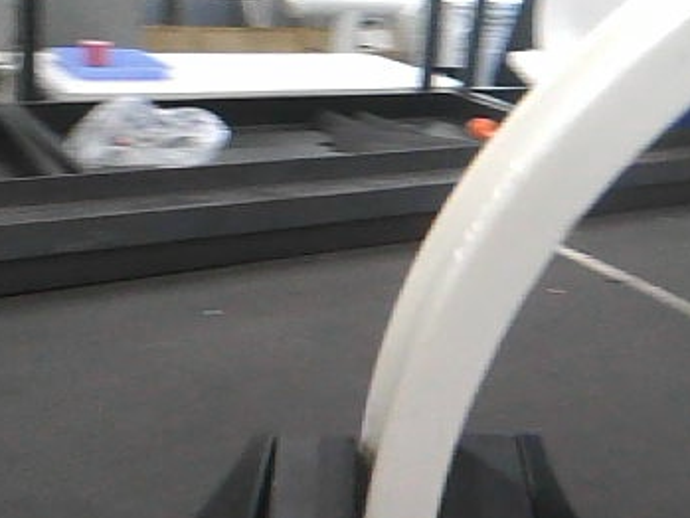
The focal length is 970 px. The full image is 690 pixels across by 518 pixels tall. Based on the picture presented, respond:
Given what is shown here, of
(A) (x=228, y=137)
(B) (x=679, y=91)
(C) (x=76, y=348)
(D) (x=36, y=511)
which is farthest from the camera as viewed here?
(A) (x=228, y=137)

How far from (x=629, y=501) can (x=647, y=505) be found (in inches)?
0.51

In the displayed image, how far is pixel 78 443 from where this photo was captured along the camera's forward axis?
0.765 m

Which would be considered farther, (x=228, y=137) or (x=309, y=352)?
(x=228, y=137)

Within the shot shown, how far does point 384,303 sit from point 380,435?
95.7 centimetres

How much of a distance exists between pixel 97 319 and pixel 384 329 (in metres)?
0.283

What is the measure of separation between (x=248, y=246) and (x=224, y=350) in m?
0.215

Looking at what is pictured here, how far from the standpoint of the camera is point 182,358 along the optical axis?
2.982 feet

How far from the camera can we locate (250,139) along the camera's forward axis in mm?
1936

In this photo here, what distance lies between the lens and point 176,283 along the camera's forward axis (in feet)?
3.504

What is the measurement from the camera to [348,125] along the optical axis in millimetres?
2091

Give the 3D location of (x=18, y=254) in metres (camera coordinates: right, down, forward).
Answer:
(-0.326, -0.005, 0.999)

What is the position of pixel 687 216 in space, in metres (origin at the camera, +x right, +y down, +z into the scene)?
(0.519, -0.065, 1.482)

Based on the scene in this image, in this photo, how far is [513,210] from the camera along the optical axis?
0.335 ft

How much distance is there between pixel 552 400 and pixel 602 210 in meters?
0.615

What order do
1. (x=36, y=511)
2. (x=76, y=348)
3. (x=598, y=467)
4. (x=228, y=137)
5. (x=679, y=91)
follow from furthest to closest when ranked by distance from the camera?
(x=228, y=137)
(x=76, y=348)
(x=598, y=467)
(x=36, y=511)
(x=679, y=91)

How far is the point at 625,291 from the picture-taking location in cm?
115.9

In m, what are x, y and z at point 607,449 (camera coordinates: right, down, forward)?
(0.217, 0.157, 0.815)

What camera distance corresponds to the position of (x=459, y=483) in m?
0.107

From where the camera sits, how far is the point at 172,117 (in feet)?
6.154

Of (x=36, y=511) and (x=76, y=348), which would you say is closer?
(x=36, y=511)

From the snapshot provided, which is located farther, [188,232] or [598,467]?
[188,232]

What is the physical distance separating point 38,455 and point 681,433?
1.727 feet
